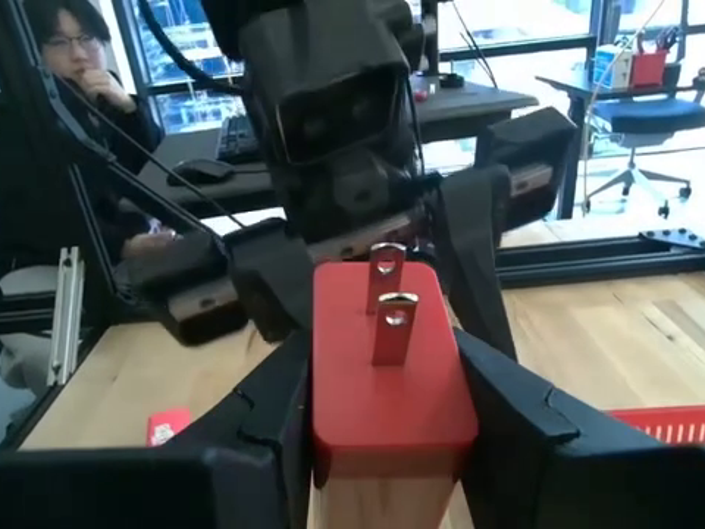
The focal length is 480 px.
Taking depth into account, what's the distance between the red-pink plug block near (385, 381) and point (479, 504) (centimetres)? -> 2.8 centimetres or so.
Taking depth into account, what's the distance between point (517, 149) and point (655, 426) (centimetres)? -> 24.5 centimetres or so.
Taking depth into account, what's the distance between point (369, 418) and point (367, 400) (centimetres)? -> 0.3 centimetres or so.
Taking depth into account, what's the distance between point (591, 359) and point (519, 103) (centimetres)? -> 64.8 centimetres or so.
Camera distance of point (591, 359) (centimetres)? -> About 45.9 centimetres from the camera.
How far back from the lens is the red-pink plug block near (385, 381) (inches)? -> Maybe 3.3 inches.
